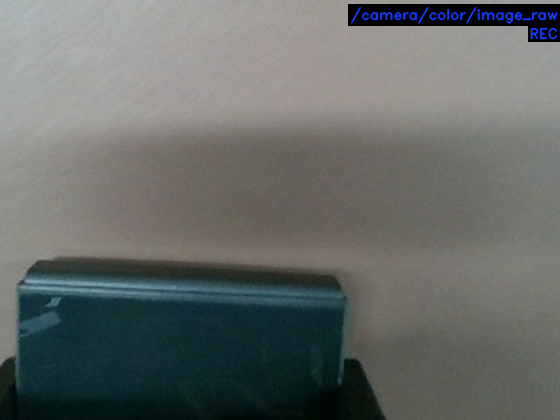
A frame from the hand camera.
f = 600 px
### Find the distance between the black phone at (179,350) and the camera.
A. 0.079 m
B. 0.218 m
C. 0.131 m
C

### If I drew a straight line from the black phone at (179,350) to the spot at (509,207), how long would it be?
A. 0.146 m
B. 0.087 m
B

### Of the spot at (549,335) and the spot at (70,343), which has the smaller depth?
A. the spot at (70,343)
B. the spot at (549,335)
A

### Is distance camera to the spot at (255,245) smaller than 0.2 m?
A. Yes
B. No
A

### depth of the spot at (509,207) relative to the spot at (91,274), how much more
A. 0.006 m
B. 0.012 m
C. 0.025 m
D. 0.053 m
C

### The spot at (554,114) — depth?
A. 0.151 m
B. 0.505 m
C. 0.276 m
A

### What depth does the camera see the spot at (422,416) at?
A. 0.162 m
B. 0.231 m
A

